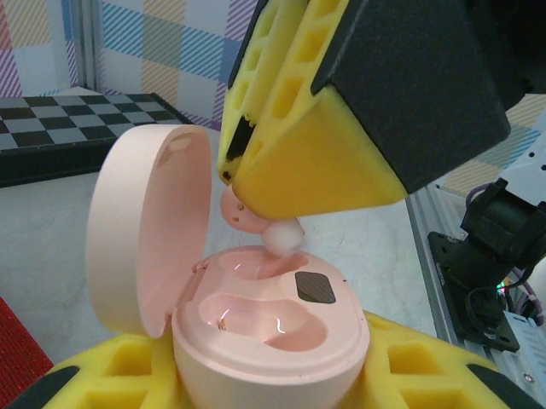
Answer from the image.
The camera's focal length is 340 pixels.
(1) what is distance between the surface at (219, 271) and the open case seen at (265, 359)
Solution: Roughly 3.0 centimetres in a straight line.
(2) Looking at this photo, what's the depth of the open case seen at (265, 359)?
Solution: The depth is 5.2 centimetres.
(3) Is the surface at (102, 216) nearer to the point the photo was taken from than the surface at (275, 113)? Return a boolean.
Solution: true
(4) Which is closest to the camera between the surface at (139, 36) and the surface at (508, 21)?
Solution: The closer one is the surface at (508, 21).
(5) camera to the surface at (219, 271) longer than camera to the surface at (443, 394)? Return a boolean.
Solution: true
